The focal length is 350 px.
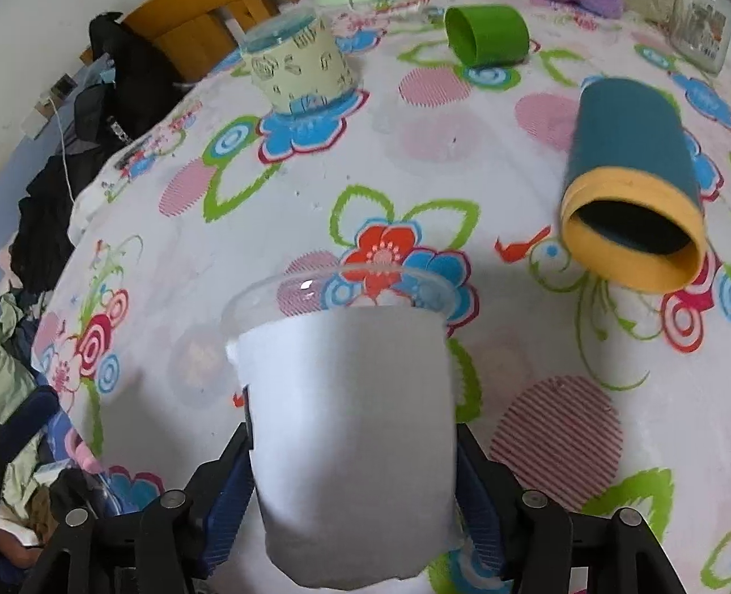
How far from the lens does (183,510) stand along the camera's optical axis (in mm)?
61

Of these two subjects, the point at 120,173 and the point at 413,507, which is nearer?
the point at 413,507

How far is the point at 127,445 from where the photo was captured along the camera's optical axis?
0.160m

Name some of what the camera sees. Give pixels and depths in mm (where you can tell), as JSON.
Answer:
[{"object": "white paper sleeve", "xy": [350, 424], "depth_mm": 74}, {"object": "pale green mug", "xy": [299, 61], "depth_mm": 185}, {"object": "green cup", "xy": [486, 33]}]

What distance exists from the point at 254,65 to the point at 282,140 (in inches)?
2.40

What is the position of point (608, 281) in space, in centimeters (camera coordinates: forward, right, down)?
(13.2, 11.1, -1.0)

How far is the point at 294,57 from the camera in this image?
7.15 inches

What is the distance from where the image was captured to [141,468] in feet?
0.498

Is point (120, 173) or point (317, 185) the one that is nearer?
point (317, 185)

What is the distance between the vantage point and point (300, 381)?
0.077m

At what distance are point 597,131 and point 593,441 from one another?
0.128m

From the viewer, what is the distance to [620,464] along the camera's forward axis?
10.1cm

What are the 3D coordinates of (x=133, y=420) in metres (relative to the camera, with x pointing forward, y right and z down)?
(0.166, -0.140, 0.070)

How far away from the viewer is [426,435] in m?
0.079

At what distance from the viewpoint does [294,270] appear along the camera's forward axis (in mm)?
175

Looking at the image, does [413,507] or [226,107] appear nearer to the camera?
[413,507]

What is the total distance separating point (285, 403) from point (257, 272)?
11.7 centimetres

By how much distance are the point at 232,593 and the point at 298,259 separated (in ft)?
0.577
